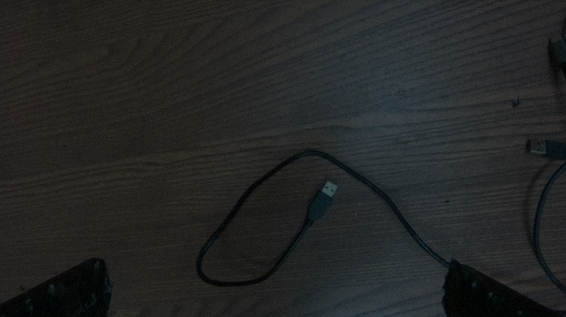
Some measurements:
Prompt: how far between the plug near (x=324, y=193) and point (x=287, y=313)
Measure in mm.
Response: 130 millimeters

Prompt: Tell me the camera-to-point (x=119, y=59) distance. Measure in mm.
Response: 365 millimeters

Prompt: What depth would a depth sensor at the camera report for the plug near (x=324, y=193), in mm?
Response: 327 millimeters

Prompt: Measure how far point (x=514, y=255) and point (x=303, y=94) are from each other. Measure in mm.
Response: 246 millimeters

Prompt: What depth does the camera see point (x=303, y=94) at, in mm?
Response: 338 millimeters

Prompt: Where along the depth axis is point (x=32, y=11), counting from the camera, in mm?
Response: 379 millimeters

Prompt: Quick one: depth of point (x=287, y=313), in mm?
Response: 348 millimeters

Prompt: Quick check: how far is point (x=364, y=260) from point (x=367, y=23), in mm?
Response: 226 millimeters

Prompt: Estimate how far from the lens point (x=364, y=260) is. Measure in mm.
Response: 335 millimeters

